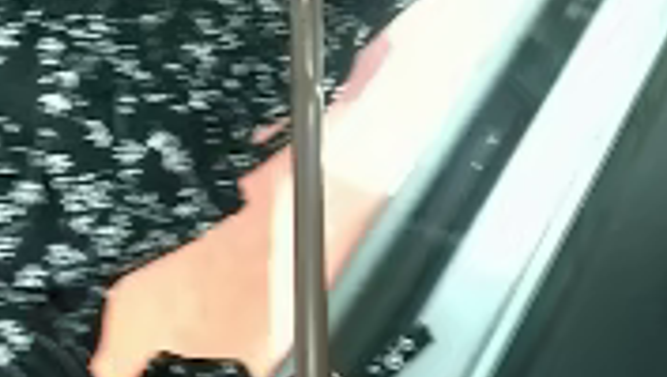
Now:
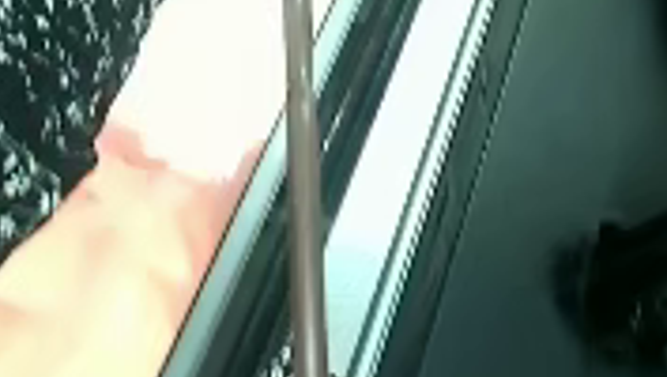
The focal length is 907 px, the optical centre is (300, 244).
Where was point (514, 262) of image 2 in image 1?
[642, 292]
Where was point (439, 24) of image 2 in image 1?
[603, 60]
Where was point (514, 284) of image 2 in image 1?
[638, 313]
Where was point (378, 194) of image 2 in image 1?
[516, 212]
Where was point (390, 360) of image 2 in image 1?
[502, 365]
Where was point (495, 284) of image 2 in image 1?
[619, 310]
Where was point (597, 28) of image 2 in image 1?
out of view
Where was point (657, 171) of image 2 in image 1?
out of view
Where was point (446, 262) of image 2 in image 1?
[572, 283]
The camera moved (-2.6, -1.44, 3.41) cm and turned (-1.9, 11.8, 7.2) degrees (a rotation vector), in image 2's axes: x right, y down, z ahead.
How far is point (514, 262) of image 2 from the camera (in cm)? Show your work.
Match in image 1: (642, 292)
Lens distortion: small
Corrected for the turn = (642, 292) rotated by (1.9, -11.8, -7.2) degrees = (443, 231)
Parallax in x = 443 - 514 = -71 px
Pixels from centre = 443 - 300 = 143 px
Depth = (focal length * move right - pixels from centre * move ahead) / parallax = (907 * (-2.6) - 143 * 3.41) / (-71) = (-2358.2 - 487.63) / (-71) = -2845.83 / (-71) = 40.1 cm
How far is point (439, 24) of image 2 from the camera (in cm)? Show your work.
Match in image 1: (603, 60)
Lens distortion: small
Corrected for the turn = (603, 60) rotated by (1.9, -11.8, -7.2) degrees = (382, 13)
Parallax in x = 382 - 439 = -57 px
Pixels from centre = 382 - 300 = 82 px
Depth = (focal length * move right - pixels from centre * move ahead) / parallax = (907 * (-2.6) - 82 * 3.41) / (-57) = (-2358.2 - 279.62) / (-57) = -2637.82 / (-57) = 46.3 cm
